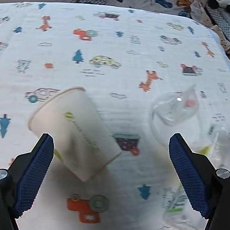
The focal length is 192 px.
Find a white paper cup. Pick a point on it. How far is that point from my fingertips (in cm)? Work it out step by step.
Where the fingertips would meet: pixel (109, 136), depth ≈ 13.1 cm
White paper cup: pixel (76, 133), depth ≈ 17.2 cm
Forward = object depth - fingertip depth = 17.2 - 13.1 = 4.1 cm
Right of the fingertips ≈ -3.0 cm
Down from the fingertips ≈ 0.8 cm
Total distance = √(forward² + right² + down²) = √(4.1² + (-3.0)² + 0.8²) = 5.1 cm
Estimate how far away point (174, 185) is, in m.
0.211
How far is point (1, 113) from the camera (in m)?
0.223
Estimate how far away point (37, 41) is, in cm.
31.5
